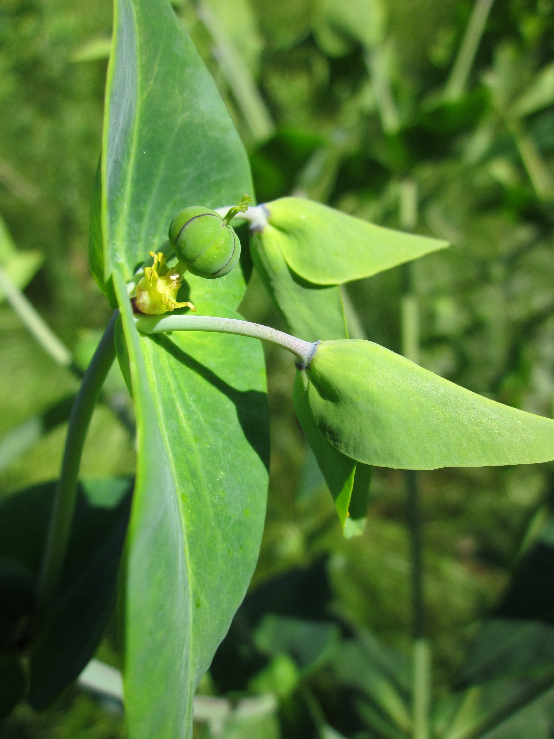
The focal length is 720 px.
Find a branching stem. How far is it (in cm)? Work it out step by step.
Location: (72, 468)
Edges: (39, 616), (117, 310)
Size in pixels = sqrt((117 - 39)**2 + (616 - 310)**2) = 316 px
Physical size ~ 5.4 cm
Depth = focal length * physical size / size in pixels = 720 * 5.4 / 316 = 12.3 cm
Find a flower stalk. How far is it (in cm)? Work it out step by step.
Location: (230, 328)
Edges: (136, 315), (316, 347)
Size in pixels = sqrt((316 - 136)**2 + (347 - 315)**2) = 183 px
Physical size ~ 2.8 cm
Depth = focal length * physical size / size in pixels = 720 * 2.8 / 183 = 11.0 cm
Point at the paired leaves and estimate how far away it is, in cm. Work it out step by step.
Location: (323, 261)
Edges: (260, 274), (445, 242)
Size in pixels = sqrt((445 - 260)**2 + (274 - 242)**2) = 188 px
Physical size ~ 3.3 cm
Depth = focal length * physical size / size in pixels = 720 * 3.3 / 188 = 12.6 cm
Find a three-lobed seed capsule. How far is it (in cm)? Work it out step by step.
Location: (204, 242)
Edges: (178, 213), (230, 271)
Size in pixels = sqrt((230 - 178)**2 + (271 - 213)**2) = 78 px
Physical size ~ 1.2 cm
Depth = focal length * physical size / size in pixels = 720 * 1.2 / 78 = 11.1 cm
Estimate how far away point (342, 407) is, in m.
0.108
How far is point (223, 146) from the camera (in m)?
0.133
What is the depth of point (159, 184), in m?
0.126
